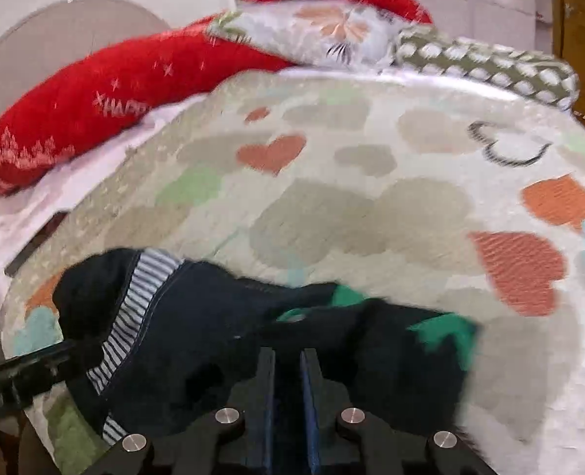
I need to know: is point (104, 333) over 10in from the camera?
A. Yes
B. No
B
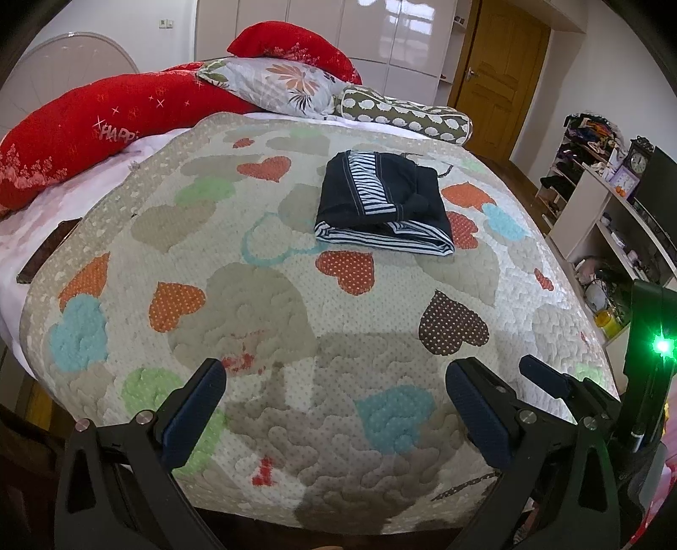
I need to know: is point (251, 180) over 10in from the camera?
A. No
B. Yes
B
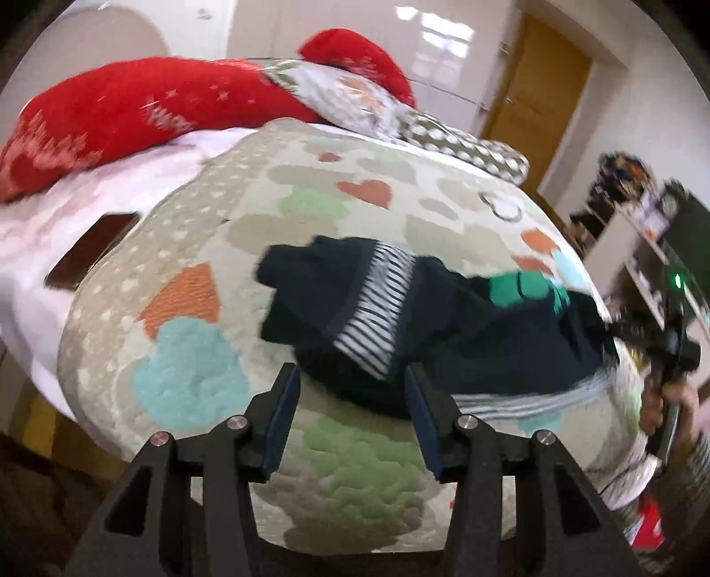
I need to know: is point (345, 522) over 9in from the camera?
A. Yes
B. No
B
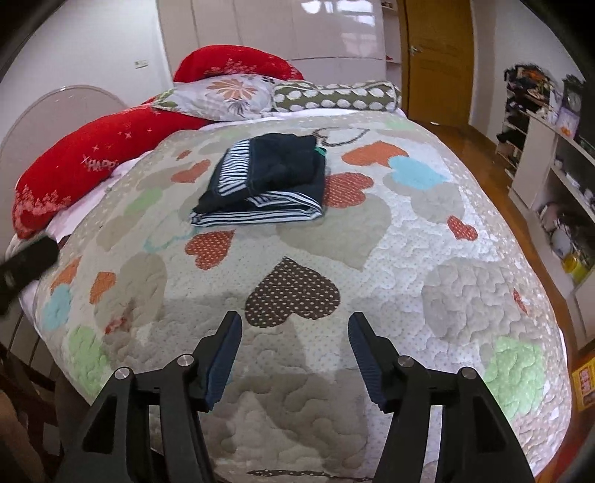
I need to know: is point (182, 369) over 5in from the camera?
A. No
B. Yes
A
